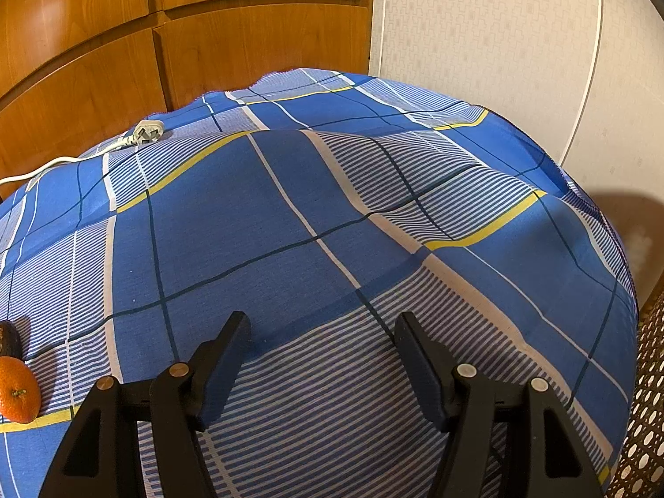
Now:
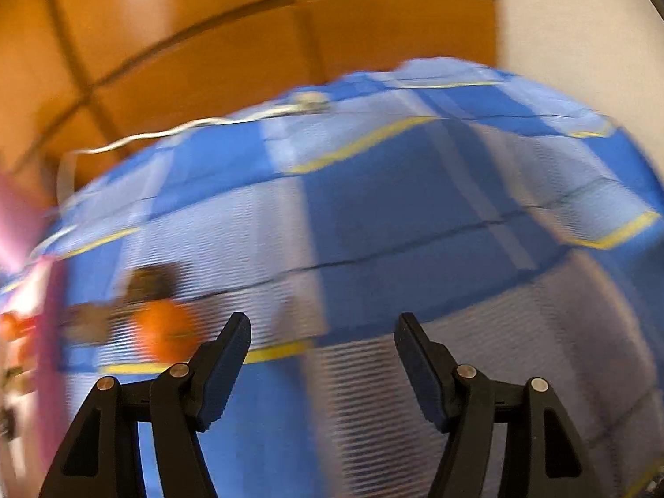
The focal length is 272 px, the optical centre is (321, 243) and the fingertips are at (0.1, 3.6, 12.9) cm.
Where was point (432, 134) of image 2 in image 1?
[250, 149]
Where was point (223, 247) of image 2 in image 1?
[57, 297]
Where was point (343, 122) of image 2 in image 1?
[170, 149]
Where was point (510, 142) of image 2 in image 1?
[350, 146]
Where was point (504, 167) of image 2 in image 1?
[339, 173]
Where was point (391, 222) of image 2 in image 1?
[202, 252]
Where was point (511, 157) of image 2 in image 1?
[350, 162]
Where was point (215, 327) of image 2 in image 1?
[50, 382]
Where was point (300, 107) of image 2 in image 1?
[137, 138]
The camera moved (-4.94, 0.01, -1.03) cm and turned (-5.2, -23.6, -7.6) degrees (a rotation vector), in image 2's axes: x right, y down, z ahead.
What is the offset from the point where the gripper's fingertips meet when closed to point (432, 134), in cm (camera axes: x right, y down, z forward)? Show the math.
In image 1: (250, 149)
Lens distortion: too large to triangulate
Estimated depth: about 19.7 cm
Right of the camera: about 9.1 cm
Down from the camera: about -9.0 cm
Offset = (right, down, depth) - fingertips = (9.1, -9.0, 19.7) - (0.1, 3.6, 12.9) = (9.0, -12.6, 6.8) cm
Between the fingers? no
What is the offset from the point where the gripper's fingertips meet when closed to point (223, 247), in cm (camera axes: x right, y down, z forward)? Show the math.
In image 1: (57, 297)
Lens distortion: too large to triangulate
Estimated depth: about 19.6 cm
Right of the camera: about -7.4 cm
Down from the camera: about 0.3 cm
Offset = (right, down, depth) - fingertips = (-7.4, 0.3, 19.6) - (0.1, 3.6, 12.9) = (-7.5, -3.3, 6.7) cm
Between the fingers? no
